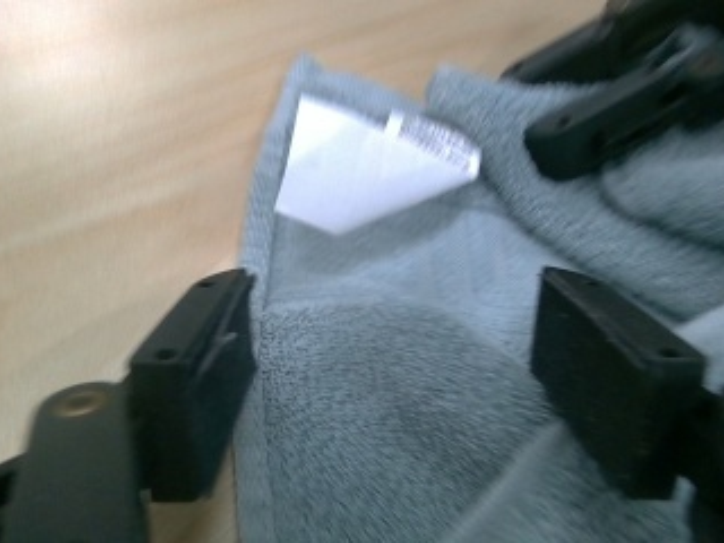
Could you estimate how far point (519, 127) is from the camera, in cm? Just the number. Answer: 15.2
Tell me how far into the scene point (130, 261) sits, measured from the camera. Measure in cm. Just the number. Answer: 11.7
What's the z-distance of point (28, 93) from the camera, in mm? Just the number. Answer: 132
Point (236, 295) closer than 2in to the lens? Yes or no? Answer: No
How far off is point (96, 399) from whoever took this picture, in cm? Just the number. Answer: 6.4
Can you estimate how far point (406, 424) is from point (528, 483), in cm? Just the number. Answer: 2.3
